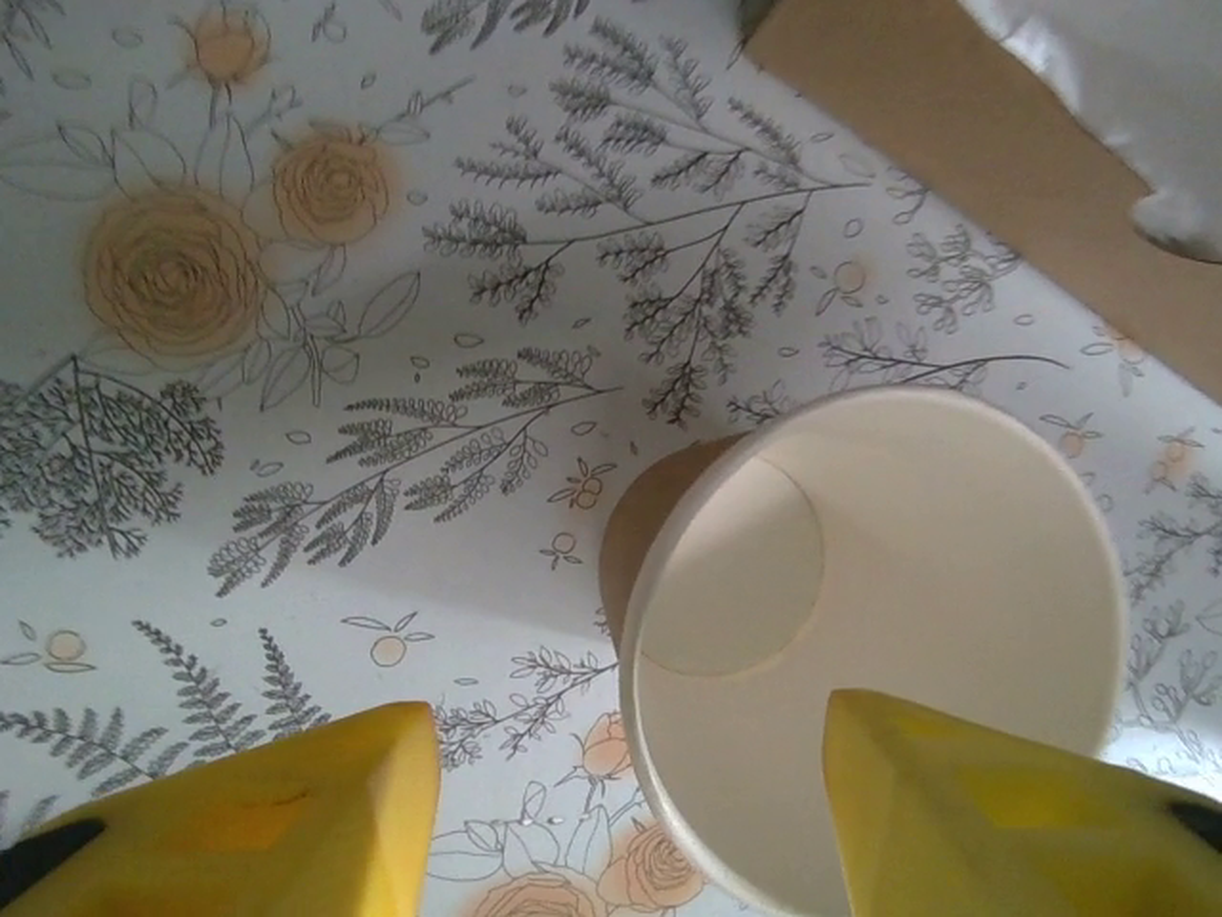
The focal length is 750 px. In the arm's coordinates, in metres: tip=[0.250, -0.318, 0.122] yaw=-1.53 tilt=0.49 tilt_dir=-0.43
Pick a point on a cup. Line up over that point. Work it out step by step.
Cup: at (898, 612)
Spot straight below the gripper: (535, 584)
Error right in the image: about 0.084 m
Error up in the image: about -0.005 m
Image right, in the arm's axes = (cos(yaw), sin(yaw)) = (cos(-1.53), sin(-1.53)) = (0.041, -0.999)
Image up, in the arm's axes = (-sin(yaw), cos(yaw)) = (0.999, 0.041)
Move = error right * image right + error up * image up = 0.084 * (0.041, -0.999) + (-0.005) * (0.999, 0.041) = (-0.002, -0.084) m
New position = tip + move = (0.250, -0.318) + (-0.002, -0.084) = (0.248, -0.402) m
Length of the move = sqrt((-0.002)^2 + (-0.084)^2) = 0.084 m
Already lined up (within 0.02 m)? 0.084 >= 0.02, so no
